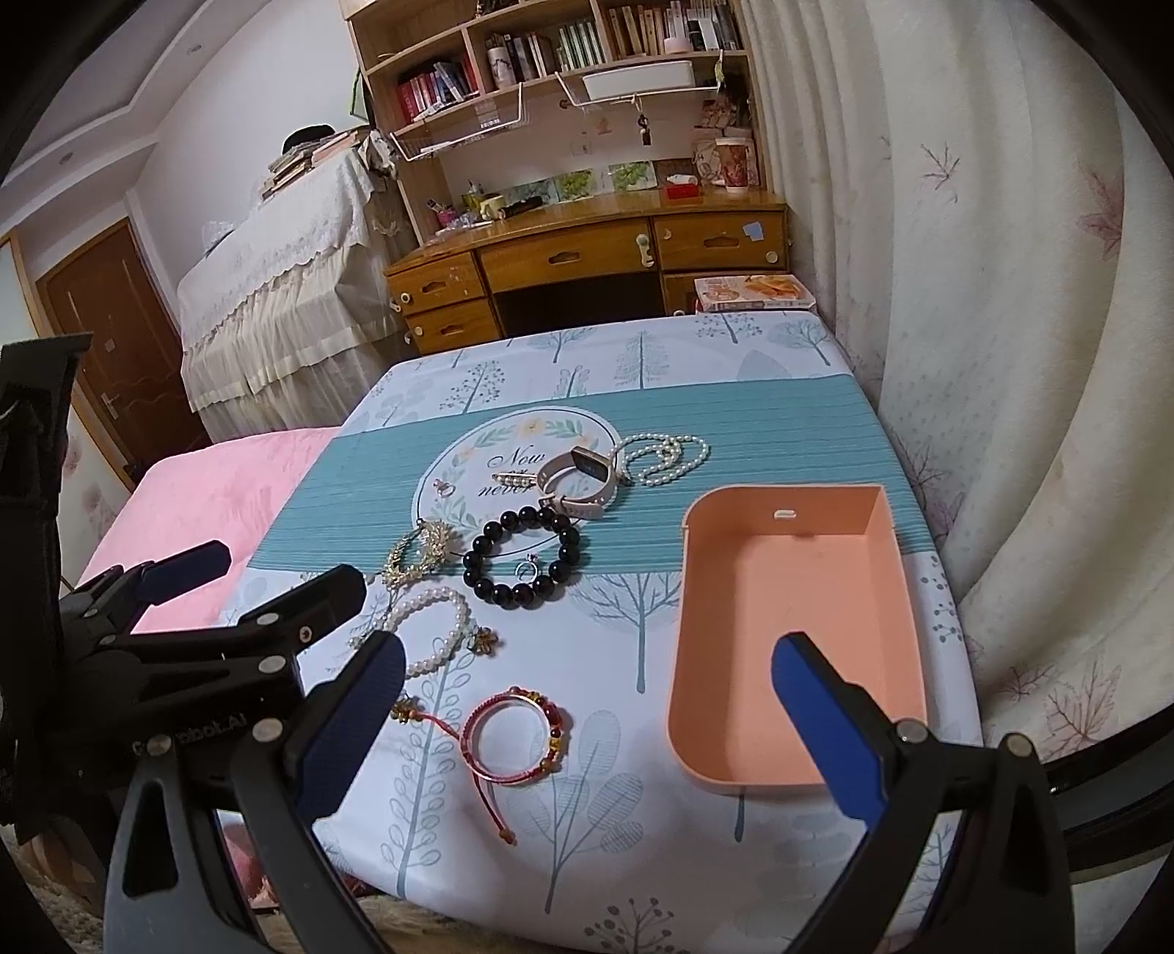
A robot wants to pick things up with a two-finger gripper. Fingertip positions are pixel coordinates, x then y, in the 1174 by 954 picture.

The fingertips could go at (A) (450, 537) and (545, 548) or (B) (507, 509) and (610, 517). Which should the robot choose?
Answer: B

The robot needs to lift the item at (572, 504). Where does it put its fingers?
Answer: [[543, 569], [566, 489]]

